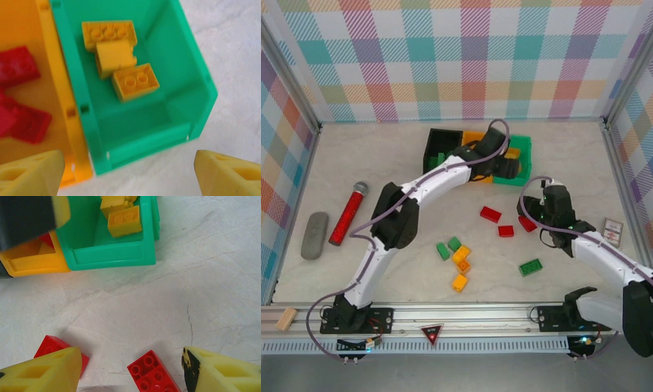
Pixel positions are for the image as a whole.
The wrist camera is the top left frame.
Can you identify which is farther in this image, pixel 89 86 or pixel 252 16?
pixel 252 16

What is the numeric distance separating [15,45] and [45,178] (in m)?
0.18

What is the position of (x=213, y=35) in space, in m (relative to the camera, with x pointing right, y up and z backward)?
(0.142, 0.105, -0.265)

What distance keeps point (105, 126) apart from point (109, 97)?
0.117ft

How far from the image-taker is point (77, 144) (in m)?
0.12

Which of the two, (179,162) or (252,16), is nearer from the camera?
(179,162)

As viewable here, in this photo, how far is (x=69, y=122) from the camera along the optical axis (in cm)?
11.1

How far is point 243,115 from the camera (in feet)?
0.79

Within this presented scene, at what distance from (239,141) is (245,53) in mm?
150

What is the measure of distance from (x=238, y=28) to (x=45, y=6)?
1.011ft

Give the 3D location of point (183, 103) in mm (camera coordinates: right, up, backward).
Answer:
(62, -6, -180)

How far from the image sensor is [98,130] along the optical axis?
114 millimetres

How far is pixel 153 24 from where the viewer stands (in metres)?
0.20

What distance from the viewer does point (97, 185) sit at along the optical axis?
0.578 feet

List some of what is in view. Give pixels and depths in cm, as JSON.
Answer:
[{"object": "green bin", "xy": [151, 138], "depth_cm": 15.4}, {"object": "orange bin", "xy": [53, 61], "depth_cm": 11.8}]

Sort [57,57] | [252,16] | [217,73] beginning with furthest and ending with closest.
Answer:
[252,16], [217,73], [57,57]

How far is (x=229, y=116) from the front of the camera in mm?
235

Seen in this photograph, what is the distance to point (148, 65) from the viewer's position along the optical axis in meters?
0.19
